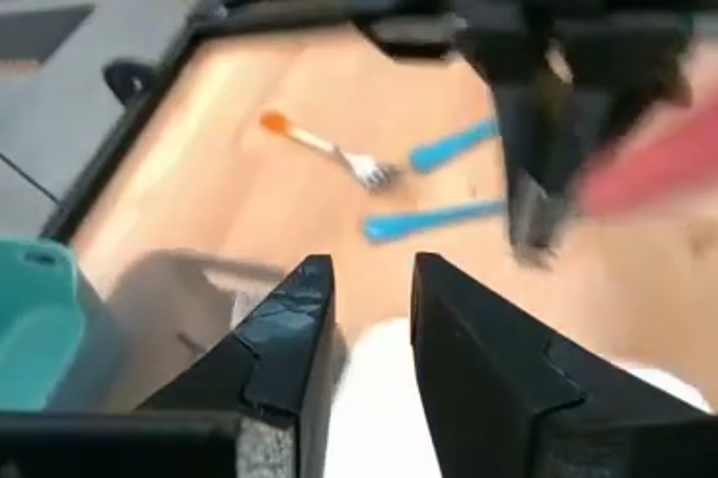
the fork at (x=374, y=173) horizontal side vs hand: right
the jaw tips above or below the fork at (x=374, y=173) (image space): below
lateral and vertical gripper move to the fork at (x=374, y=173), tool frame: 39mm to the right, then 95mm down
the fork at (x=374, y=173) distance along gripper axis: 334mm
